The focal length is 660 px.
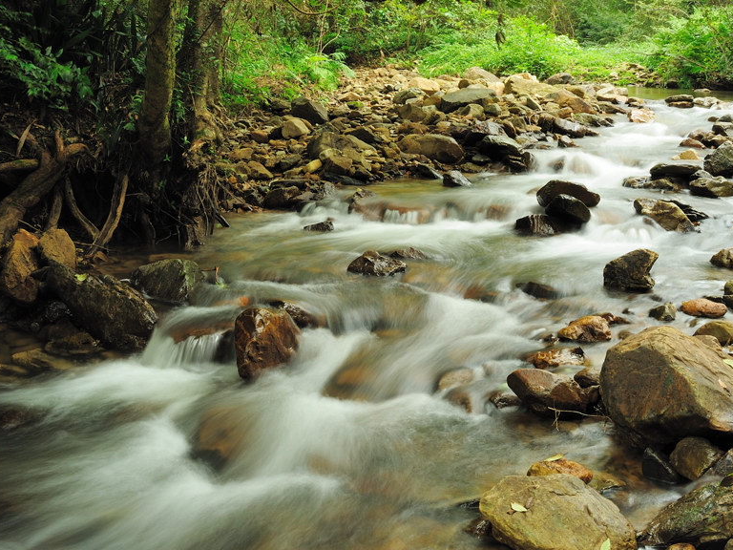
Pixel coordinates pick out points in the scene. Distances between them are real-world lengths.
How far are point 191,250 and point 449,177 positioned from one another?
4.49 meters

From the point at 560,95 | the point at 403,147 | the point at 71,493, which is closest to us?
the point at 71,493

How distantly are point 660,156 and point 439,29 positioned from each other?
15037 millimetres

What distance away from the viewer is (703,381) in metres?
3.34

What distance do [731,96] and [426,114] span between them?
10.8 m

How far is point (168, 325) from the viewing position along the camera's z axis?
230 inches

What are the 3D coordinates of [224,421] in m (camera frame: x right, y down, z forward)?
(-0.97, 1.00, 4.60)

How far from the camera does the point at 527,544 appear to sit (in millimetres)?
2787

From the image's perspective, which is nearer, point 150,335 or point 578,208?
point 150,335

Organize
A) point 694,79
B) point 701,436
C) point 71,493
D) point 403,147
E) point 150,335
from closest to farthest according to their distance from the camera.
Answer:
point 701,436, point 71,493, point 150,335, point 403,147, point 694,79

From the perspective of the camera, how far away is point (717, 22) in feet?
68.8

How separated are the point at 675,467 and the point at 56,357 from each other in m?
4.60

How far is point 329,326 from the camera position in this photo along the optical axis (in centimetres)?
587

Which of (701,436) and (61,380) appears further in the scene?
(61,380)

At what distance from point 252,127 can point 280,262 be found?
5.46m

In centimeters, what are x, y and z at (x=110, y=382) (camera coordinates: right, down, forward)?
(-194, 82, 518)

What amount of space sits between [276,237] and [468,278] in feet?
8.81

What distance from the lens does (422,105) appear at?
1390 cm

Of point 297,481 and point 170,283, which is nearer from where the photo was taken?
point 297,481

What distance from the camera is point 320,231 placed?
28.1 ft

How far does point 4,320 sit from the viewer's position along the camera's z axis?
19.2ft

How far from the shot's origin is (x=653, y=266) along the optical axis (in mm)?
6724

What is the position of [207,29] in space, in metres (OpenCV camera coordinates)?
(-1.65, -2.57, 7.03)
